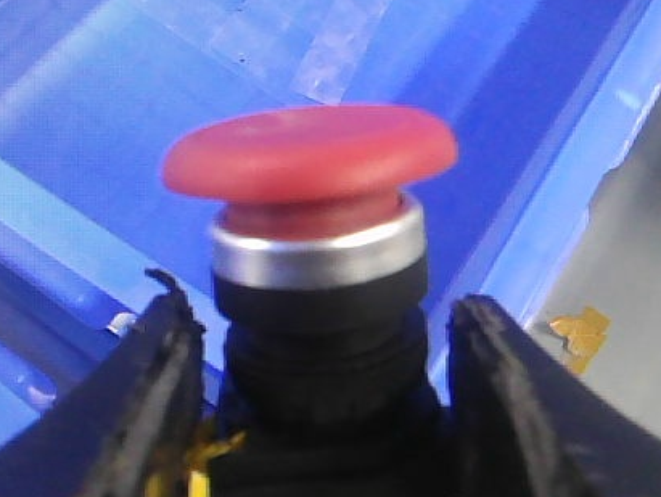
- Is the camera more than 10 cm away from point (34,222)? Reply YES or NO.
- YES
- From where the camera stands, is point (576,237) or point (367,444) closer?
- Point (367,444)
- Which one is more distant from the lens: point (267,103) or point (242,237)?
- Point (267,103)
